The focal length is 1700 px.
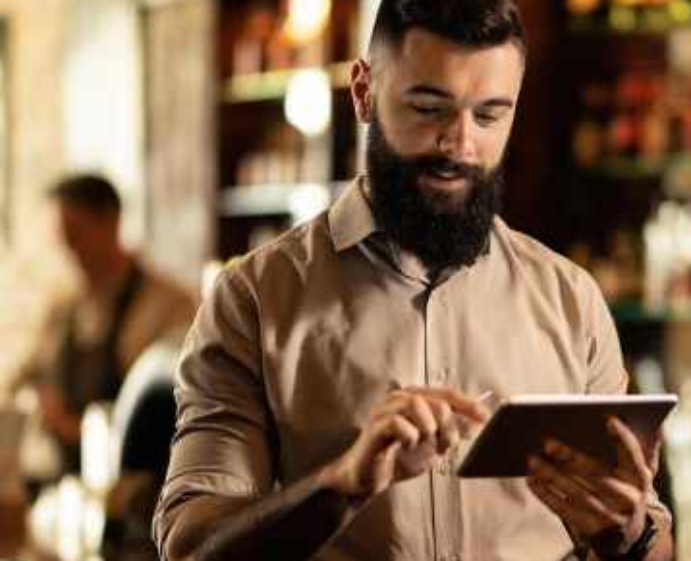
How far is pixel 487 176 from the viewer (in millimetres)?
2024

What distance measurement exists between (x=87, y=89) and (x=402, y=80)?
6.12m

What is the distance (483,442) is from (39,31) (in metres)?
6.86

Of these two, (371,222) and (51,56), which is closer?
(371,222)

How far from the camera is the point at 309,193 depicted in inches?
257

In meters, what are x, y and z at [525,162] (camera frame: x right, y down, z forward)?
(0.59, -0.39, 5.57)

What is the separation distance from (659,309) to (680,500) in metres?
0.60

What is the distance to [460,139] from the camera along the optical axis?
1.99 metres

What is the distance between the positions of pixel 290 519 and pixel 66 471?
4797 millimetres

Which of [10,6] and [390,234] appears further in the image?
[10,6]

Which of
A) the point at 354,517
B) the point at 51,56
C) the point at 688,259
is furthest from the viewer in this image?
the point at 51,56

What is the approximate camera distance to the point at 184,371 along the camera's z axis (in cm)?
204

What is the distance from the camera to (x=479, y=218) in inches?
80.3

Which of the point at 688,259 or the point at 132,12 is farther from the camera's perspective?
the point at 132,12

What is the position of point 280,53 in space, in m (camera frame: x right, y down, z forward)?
(-0.26, -0.91, 6.82)

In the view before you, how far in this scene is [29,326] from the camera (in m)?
8.25

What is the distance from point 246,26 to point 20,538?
3.52 metres

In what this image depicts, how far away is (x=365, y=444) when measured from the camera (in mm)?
1749

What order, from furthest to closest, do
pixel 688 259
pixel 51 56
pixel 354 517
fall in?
pixel 51 56 → pixel 688 259 → pixel 354 517

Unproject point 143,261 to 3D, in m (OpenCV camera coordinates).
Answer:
(-0.88, -0.08, 7.47)

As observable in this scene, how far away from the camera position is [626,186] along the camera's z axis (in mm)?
5580

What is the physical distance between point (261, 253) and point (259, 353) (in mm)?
137

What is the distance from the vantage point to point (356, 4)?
649 cm
